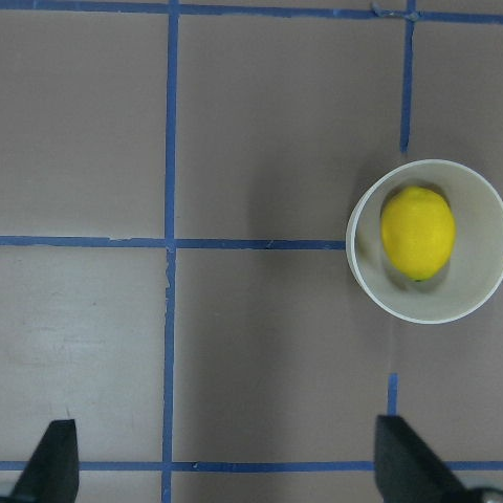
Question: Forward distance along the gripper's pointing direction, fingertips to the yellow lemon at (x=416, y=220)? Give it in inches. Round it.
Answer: 12 inches.

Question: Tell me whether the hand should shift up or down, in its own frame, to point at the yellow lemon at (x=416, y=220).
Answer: Up.

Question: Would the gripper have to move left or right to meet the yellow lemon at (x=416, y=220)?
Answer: Right.

